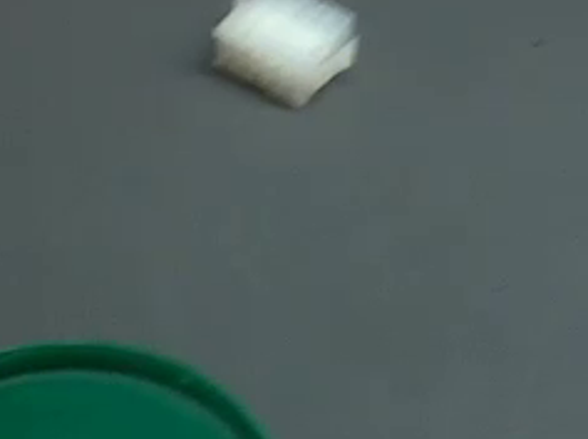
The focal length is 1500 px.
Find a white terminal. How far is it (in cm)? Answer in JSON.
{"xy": [284, 38], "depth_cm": 35.1}
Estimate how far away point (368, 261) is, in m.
0.328
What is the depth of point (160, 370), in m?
0.296
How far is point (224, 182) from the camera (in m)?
0.336
